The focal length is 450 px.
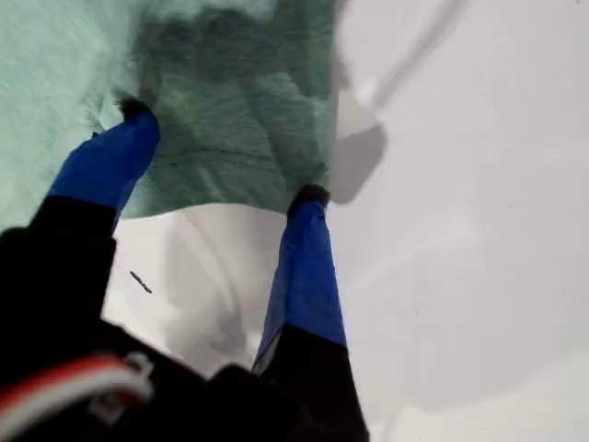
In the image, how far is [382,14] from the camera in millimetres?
156

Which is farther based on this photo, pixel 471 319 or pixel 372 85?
pixel 471 319

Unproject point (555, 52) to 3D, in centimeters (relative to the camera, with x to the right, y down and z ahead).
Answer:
(8.8, -5.6, 15.1)

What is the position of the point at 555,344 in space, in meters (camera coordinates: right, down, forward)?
(0.132, 0.062, 0.228)

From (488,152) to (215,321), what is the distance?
180mm

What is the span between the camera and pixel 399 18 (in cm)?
15.6

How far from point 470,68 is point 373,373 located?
0.186 metres

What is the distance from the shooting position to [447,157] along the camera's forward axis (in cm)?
18.2

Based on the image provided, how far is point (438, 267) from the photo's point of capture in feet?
0.708

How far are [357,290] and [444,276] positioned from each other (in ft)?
0.143

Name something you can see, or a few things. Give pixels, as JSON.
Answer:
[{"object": "sleeve", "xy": [240, 138]}]

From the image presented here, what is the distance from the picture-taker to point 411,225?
8.06 inches

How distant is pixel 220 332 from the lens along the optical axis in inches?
11.06

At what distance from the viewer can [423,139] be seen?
0.588 ft

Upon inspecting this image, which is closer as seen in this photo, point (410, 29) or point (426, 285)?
point (410, 29)

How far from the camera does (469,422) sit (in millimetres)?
283

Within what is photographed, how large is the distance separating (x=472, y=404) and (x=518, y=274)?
0.348ft
